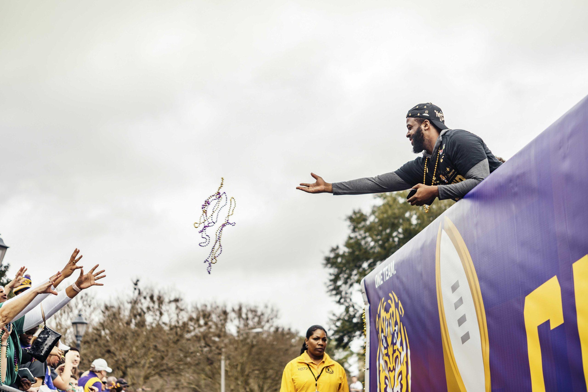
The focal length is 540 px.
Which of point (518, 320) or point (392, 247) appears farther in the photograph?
point (392, 247)

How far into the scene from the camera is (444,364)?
254 centimetres

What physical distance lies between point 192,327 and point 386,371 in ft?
96.7

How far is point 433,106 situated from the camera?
338 cm

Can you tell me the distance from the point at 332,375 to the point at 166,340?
25672mm

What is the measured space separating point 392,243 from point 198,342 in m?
13.1

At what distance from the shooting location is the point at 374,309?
3982 mm

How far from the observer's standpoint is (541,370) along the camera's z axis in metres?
1.75

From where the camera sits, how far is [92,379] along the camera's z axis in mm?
8227

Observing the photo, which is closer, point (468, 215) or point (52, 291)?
point (468, 215)

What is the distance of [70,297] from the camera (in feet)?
16.4

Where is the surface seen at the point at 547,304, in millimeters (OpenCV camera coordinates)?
(802, 343, 1706)

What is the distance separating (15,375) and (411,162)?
3.67 m

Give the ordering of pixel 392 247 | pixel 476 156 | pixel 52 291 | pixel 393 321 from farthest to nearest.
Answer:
pixel 392 247, pixel 52 291, pixel 393 321, pixel 476 156

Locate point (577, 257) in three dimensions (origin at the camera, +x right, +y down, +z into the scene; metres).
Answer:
(0.82, 0.18, 1.57)

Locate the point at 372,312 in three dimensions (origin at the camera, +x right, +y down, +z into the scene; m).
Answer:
(0.59, 0.87, 4.06)

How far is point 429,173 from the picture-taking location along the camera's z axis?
135 inches

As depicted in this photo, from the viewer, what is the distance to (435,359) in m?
2.66

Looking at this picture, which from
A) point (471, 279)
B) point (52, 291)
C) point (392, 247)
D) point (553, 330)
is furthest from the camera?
point (392, 247)

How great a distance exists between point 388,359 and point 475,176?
1.45m

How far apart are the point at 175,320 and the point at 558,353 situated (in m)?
30.7

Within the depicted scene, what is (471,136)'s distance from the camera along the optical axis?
2.88m

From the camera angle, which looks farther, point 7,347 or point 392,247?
point 392,247
